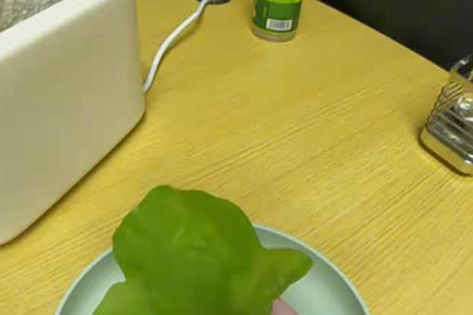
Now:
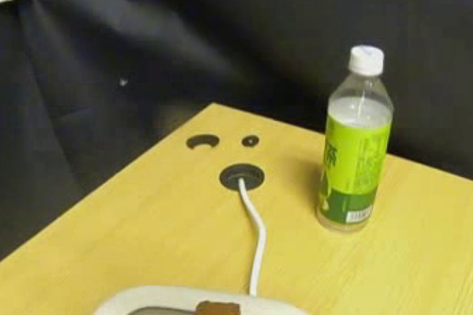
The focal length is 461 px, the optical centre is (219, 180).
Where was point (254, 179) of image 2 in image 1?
[218, 0]
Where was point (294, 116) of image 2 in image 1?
out of view
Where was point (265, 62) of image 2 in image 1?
out of view
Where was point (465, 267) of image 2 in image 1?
[343, 87]
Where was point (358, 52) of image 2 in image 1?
out of view
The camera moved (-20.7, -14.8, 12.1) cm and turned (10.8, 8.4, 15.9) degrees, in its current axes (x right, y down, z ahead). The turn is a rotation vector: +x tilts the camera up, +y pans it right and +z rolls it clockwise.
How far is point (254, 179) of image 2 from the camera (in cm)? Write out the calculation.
Match in image 1: (218, 0)
Lens distortion: too large to triangulate
Depth by eye ≈ 55.8 cm
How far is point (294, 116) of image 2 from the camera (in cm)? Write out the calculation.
Match in image 1: out of view, so can't triangulate
Depth by eye ≈ 68.4 cm
